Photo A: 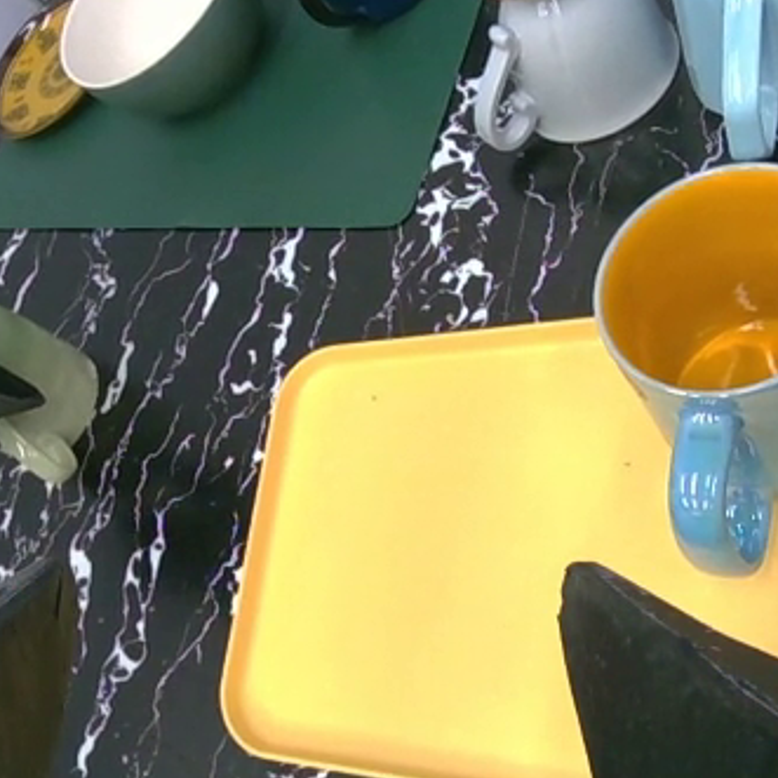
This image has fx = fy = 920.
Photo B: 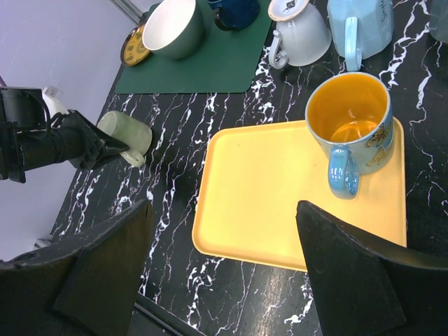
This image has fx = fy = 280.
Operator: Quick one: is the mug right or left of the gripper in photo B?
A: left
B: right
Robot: B
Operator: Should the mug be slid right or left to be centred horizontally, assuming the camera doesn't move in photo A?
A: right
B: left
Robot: B
